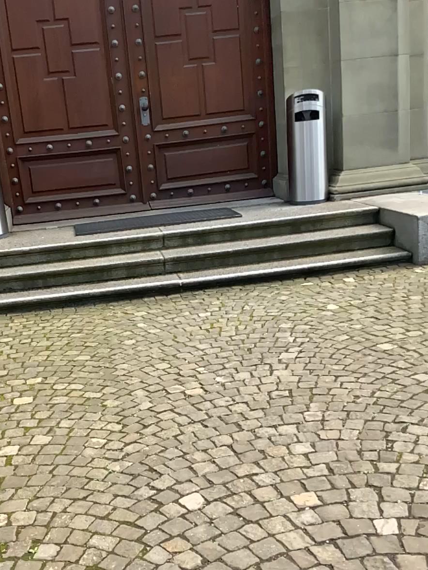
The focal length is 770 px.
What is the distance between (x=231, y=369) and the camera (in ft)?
13.8

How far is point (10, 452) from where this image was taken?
10.9 ft

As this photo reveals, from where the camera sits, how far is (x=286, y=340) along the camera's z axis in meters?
4.62

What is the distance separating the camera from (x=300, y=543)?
2481 mm

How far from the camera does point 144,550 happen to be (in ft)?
8.21

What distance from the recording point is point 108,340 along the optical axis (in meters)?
4.94

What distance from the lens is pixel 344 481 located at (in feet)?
9.40

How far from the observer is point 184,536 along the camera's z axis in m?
2.58

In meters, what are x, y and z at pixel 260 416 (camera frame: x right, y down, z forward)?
(0.22, 0.61, 3.55)

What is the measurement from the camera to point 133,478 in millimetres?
3028
